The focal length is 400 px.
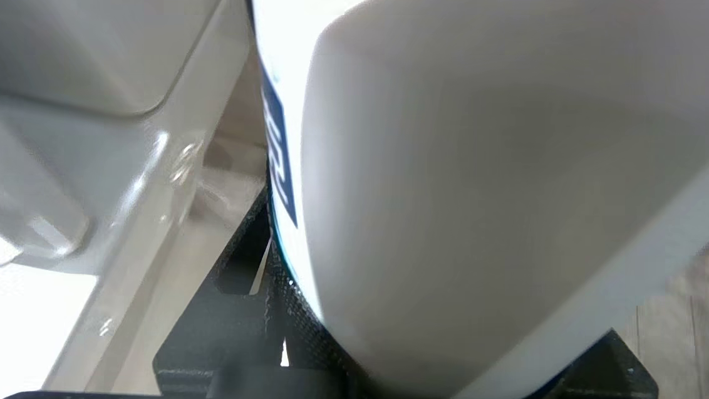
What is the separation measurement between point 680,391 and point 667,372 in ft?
0.09

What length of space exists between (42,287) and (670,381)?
29.47 inches

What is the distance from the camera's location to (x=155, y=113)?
24.6cm

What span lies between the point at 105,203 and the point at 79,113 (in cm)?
5.6

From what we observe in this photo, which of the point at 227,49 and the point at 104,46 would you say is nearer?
the point at 104,46

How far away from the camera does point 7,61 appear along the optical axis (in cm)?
19.4

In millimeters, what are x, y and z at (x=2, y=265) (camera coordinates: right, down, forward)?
(-185, 35, 205)

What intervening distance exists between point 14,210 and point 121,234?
0.215 feet

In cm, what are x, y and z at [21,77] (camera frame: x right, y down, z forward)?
(-17.5, -6.4, 20.6)

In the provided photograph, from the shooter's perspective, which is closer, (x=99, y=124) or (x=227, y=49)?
(x=99, y=124)

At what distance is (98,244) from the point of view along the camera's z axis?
8.71 inches

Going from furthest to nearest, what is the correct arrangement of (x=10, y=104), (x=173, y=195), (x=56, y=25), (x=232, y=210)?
(x=232, y=210)
(x=173, y=195)
(x=10, y=104)
(x=56, y=25)

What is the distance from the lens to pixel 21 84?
210 millimetres

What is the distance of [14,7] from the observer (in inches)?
6.53

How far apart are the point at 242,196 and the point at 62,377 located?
0.49 metres

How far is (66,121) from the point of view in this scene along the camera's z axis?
0.758 ft

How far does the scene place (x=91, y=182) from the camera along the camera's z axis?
0.23 metres

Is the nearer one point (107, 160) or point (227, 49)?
point (107, 160)

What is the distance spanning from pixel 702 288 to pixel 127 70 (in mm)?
828

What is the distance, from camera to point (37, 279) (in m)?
0.21

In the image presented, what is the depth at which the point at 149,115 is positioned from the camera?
244 mm

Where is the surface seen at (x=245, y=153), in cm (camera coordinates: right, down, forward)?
(-19.7, -8.2, 72.0)

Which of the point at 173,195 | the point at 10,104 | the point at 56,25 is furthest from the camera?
the point at 173,195
